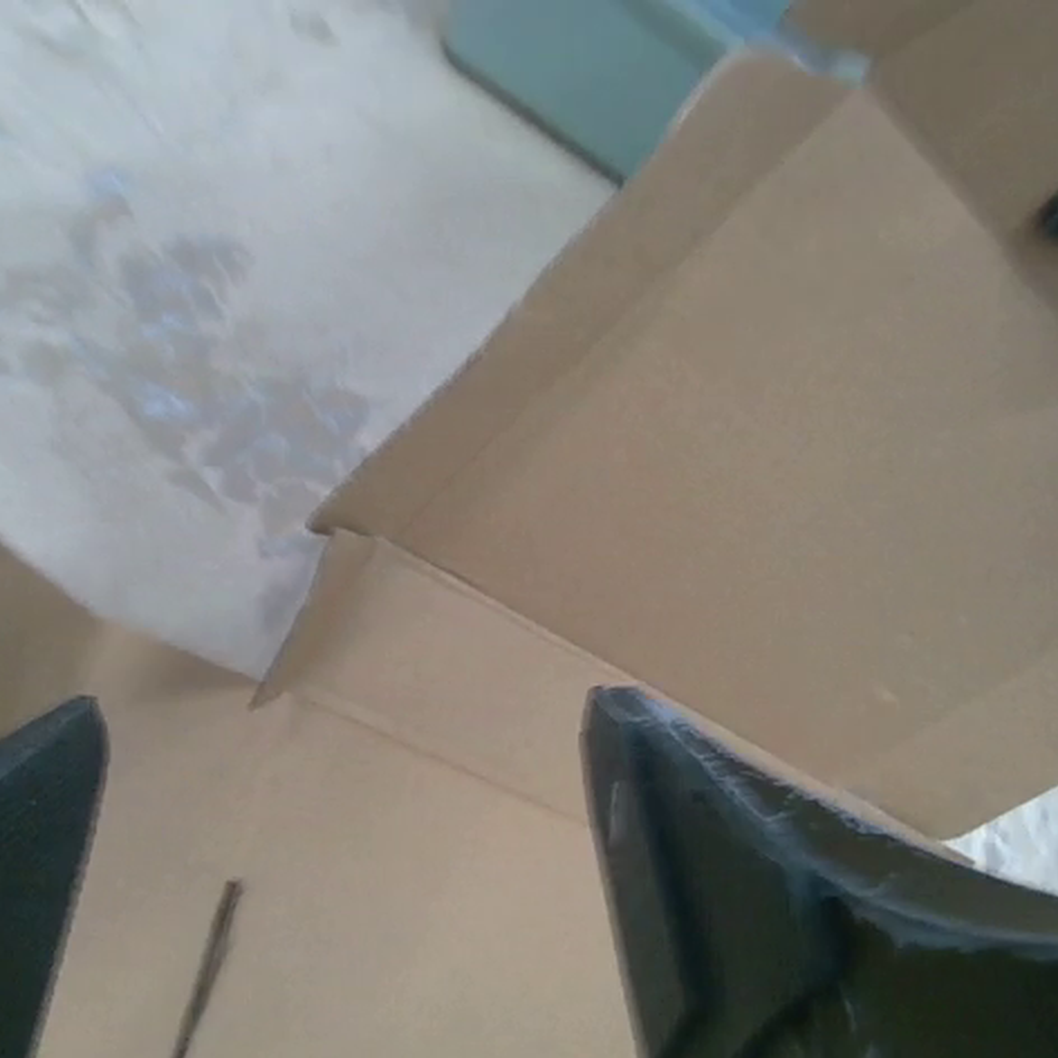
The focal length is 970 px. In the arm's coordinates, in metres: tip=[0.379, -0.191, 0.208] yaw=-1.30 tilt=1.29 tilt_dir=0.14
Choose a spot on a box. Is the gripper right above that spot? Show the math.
Box: at (846, 471)
Where the gripper would land: (150, 833)
Offset right in the image ≈ 0.189 m
Offset up in the image ≈ 0.109 m
Image right, in the arm's axes = (cos(yaw), sin(yaw)) = (cos(-1.30), sin(-1.30)) = (0.267, -0.964)
Image up, in the arm's axes = (-sin(yaw), cos(yaw)) = (0.964, 0.267)
Move = offset right * image right + offset up * image up = 0.189 * (0.267, -0.964) + 0.109 * (0.964, 0.267) = (0.156, -0.153) m
Target = tip + move = (0.379, -0.191) + (0.156, -0.153) = (0.535, -0.344) m
Length of the move = sqrt(0.156^2 + (-0.153)^2) = 0.219 m
Lined up (within 0.02 m)? 0.219 >= 0.02, so no
